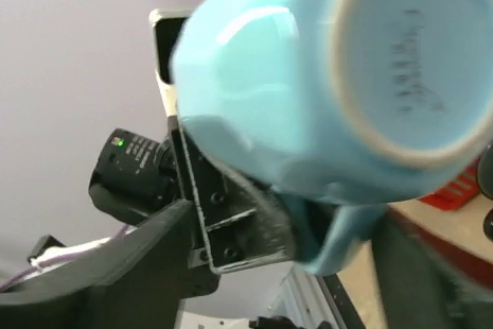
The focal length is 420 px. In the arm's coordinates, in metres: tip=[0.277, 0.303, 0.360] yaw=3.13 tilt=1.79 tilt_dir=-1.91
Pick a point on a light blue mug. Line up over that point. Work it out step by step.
Light blue mug: pixel (344, 71)
Where the gripper would land: (325, 235)
Gap right in the picture ≈ 0.060 m
Gap up in the picture ≈ -0.047 m, after correcting for the viewing angle (in raw pixels, the point is above the landing spot)
Picture right, in the arm's axes = (cos(yaw), sin(yaw)) = (cos(3.13), sin(3.13)) = (-1.000, 0.012)
Picture up, in the arm's axes = (-sin(yaw), cos(yaw)) = (-0.012, -1.000)
Move = gap right * picture right + gap up * picture up = 0.060 * (-1.000, 0.012) + (-0.047) * (-0.012, -1.000) = (-0.059, 0.048) m
Target = tip + move = (0.277, 0.303) + (-0.059, 0.048) = (0.218, 0.351) m
Length of the move = sqrt((-0.059)^2 + 0.048^2) = 0.076 m
Lined up before moving (within 0.02 m)? 0.076 >= 0.02, so no
